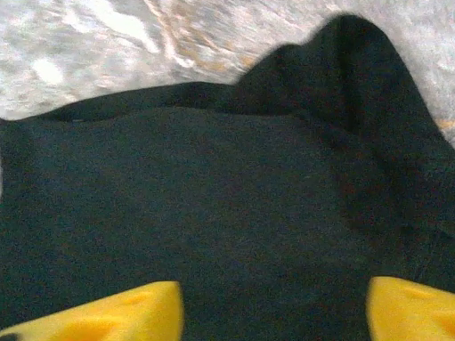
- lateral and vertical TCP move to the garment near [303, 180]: right: 10 mm and up: 15 mm
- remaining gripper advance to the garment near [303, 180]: 39 mm
